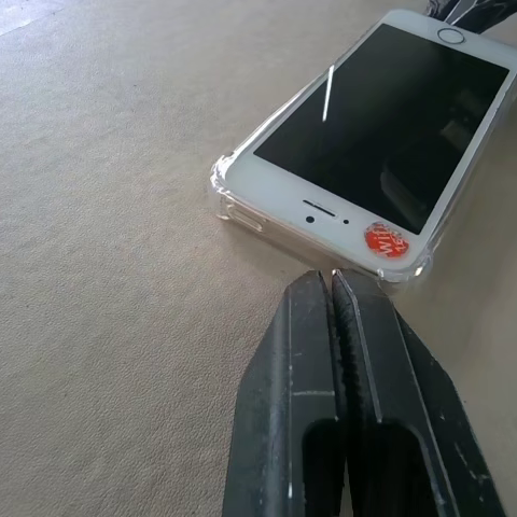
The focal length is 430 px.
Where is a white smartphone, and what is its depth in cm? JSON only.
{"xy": [366, 194], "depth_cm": 11.5}
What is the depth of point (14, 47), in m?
0.153
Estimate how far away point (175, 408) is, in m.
0.084
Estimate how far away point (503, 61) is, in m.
0.153
